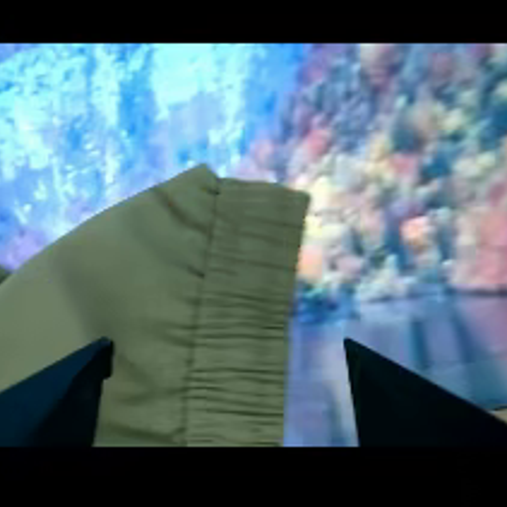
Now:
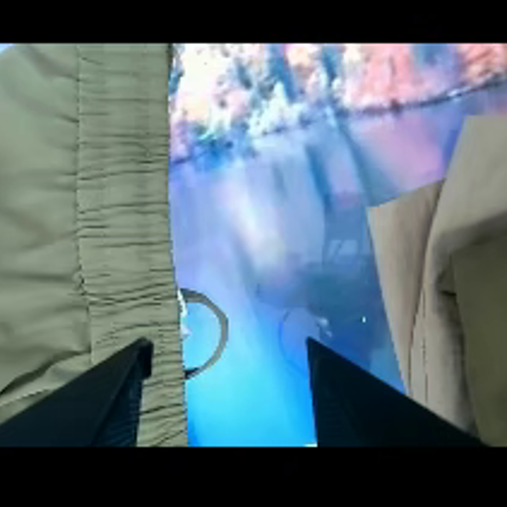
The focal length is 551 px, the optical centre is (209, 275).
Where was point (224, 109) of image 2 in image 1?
[334, 272]
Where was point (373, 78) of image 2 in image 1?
[484, 263]
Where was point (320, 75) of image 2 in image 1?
[433, 254]
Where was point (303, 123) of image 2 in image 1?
[411, 296]
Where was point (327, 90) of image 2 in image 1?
[438, 268]
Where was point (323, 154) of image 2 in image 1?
[426, 327]
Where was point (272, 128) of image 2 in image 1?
[379, 296]
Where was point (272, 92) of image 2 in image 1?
[383, 262]
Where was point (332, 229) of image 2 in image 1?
hidden
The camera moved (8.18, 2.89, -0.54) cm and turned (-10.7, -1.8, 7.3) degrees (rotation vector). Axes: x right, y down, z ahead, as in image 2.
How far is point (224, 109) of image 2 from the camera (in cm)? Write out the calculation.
Same point in image 1: (334, 272)
Lens distortion: small
Corrected for the turn = (334, 272) rotated by (10.7, 1.8, -7.3) degrees = (347, 150)
Shift in x = 347 - 224 = 123 px
Pixels from centre = 347 - 209 = 138 px
Depth = (focal length * move right - pixels from centre * move ahead) / shift = (551 * 8.18 - 138 * (-0.54)) / 123 = (4507.18 - (-74.52)) / 123 = 4581.7 / 123 = 37.2 cm
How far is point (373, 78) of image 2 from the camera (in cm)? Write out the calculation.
Same point in image 1: (484, 263)
Lens distortion: small
Corrected for the turn = (484, 263) rotated by (10.7, 1.8, -7.3) degrees = (503, 120)
Shift in x = 503 - 373 = 130 px
Pixels from centre = 503 - 209 = 294 px
Depth = (focal length * move right - pixels from centre * move ahead) / shift = (551 * 8.18 - 294 * (-0.54)) / 130 = (4507.18 - (-158.76)) / 130 = 4665.94 / 130 = 35.9 cm
